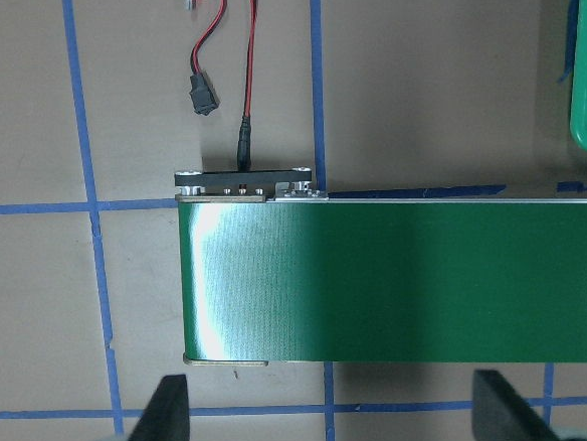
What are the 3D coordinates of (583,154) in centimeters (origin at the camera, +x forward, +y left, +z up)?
(46.7, -29.1, 6.6)

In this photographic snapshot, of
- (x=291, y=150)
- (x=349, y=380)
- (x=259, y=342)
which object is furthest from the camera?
(x=349, y=380)

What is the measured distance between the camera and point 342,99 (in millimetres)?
462

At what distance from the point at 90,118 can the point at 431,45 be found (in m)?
0.346

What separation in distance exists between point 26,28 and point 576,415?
709 mm

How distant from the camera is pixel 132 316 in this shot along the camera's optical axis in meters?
0.510

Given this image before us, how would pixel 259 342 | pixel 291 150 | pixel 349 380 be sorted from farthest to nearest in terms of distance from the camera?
1. pixel 349 380
2. pixel 291 150
3. pixel 259 342

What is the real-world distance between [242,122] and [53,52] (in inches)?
7.85

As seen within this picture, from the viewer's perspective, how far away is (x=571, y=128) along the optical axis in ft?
1.456

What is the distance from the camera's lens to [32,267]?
0.501 metres

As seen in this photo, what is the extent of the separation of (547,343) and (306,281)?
0.227 m

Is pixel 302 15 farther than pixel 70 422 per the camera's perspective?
No

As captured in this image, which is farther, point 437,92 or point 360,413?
point 360,413

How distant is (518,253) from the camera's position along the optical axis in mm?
411

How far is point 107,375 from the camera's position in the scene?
52.4 cm

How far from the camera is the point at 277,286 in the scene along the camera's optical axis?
42.3cm

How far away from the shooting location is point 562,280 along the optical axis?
41.5cm

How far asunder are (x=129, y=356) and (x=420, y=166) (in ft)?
1.235

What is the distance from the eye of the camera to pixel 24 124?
0.472 metres

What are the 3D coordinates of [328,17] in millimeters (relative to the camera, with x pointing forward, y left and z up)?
(448, -33, 195)

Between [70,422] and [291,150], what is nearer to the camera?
[291,150]

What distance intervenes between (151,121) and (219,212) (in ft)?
0.442

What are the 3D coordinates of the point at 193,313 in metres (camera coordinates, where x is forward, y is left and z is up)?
(0.430, 0.092, -0.086)
